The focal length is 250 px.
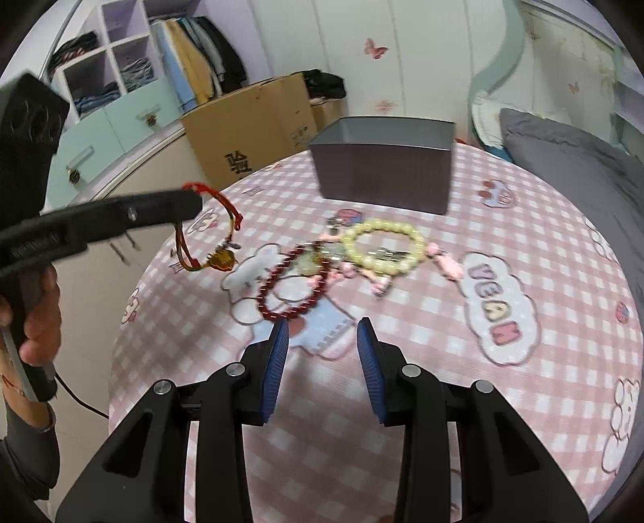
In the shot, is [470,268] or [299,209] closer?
[470,268]

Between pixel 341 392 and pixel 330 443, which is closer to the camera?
pixel 330 443

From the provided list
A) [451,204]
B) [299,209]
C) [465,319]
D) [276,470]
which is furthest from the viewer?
[299,209]

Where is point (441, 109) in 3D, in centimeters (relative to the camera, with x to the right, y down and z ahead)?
(65.6, -83.6, 105.5)

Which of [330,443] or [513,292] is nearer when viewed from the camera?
[330,443]

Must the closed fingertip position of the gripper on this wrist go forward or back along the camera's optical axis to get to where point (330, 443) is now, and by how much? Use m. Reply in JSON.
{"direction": "back", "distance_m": 0.019}

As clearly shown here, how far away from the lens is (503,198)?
0.211 metres

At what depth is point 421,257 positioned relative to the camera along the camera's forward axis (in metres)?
0.180

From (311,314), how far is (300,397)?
6.0cm

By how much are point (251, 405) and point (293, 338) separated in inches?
3.84

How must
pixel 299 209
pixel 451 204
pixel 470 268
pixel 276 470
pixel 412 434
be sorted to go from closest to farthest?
pixel 412 434, pixel 276 470, pixel 470 268, pixel 451 204, pixel 299 209

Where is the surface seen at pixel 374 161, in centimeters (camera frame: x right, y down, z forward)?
(4.8, -9.0, 20.6)

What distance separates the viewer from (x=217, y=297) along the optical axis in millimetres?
202

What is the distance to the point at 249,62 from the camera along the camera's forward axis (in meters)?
1.029

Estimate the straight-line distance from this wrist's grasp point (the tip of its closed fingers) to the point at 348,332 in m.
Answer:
0.033

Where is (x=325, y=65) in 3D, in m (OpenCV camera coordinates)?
(0.022, -1.080, 1.048)

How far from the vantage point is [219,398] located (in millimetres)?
62

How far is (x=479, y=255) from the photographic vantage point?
0.562ft

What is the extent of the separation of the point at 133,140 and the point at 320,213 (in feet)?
3.183

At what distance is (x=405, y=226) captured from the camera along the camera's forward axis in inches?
8.13

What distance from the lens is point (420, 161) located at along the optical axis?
0.607ft

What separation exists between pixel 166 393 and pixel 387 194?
0.748 ft

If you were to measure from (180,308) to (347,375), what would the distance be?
161mm

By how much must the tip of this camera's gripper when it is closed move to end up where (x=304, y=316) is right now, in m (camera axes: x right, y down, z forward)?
(-0.012, 0.001, 0.043)

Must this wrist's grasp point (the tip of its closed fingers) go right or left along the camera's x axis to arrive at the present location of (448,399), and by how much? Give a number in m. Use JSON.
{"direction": "right", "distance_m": 0.041}

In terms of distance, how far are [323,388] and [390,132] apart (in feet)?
0.741

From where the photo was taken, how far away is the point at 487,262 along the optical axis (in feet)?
0.543
